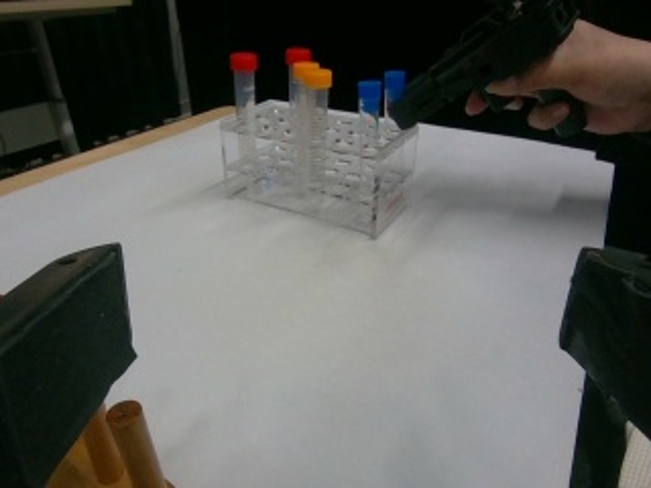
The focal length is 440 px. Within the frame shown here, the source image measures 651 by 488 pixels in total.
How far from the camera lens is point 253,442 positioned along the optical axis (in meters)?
0.20

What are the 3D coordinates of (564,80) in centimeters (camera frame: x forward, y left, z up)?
(31.9, -16.8, 11.6)

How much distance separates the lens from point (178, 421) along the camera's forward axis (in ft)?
0.68

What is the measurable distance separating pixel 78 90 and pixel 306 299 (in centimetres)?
236.4

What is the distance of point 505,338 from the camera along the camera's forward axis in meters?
0.26

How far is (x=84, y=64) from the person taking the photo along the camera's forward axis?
212.8 cm

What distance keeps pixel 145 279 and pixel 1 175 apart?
215.5 cm

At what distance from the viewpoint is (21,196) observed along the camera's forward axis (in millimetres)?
419

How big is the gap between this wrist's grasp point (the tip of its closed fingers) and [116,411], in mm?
78

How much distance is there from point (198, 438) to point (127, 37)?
101.71 inches

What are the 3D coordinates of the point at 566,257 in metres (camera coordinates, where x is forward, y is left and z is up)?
(0.339, -0.180, -0.010)

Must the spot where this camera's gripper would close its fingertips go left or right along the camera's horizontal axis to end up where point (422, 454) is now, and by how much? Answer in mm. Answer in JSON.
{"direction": "right", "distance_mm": 39}

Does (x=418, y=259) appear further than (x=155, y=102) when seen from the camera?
No

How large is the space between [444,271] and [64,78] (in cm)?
236.0

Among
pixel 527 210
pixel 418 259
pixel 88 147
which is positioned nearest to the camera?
pixel 418 259

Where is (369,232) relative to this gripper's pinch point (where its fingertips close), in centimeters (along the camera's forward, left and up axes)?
(24.7, -3.1, 1.7)

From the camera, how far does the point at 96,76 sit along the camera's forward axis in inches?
86.60

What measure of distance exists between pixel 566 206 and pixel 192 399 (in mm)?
362

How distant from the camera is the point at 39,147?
2035mm

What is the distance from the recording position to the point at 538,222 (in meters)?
0.39

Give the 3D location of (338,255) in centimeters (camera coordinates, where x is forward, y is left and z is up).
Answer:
(33.7, -1.0, -0.8)

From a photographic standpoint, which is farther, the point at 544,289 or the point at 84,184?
the point at 84,184

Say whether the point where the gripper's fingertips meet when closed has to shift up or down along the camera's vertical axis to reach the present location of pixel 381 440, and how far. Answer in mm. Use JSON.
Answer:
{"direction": "down", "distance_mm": 83}

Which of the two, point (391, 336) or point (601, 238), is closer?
point (391, 336)

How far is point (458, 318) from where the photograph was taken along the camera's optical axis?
278mm

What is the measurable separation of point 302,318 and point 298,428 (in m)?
0.08

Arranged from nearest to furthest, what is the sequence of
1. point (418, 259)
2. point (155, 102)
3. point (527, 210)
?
point (418, 259) < point (527, 210) < point (155, 102)
